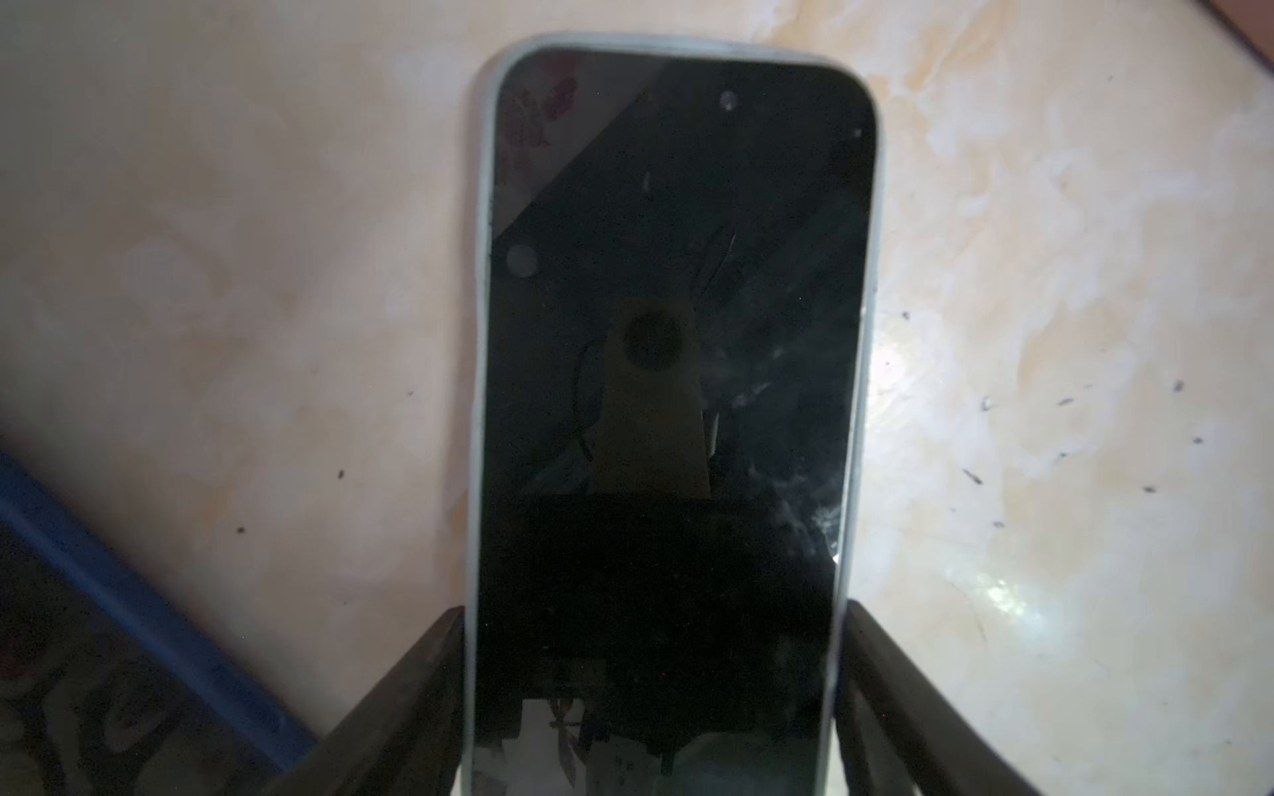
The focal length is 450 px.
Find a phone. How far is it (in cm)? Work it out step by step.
Pixel: (683, 164)
Edges: (474, 413), (860, 425)
Size in the image = √((860 - 474)² + (425 - 413)²) = 386 px
Physical size ≈ 7.3 cm
Depth = focal length · physical size / size in the image = 450 · 7.3 / 386 = 8.5 cm
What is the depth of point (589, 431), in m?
0.083
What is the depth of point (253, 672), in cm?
9.6
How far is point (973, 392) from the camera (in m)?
0.108
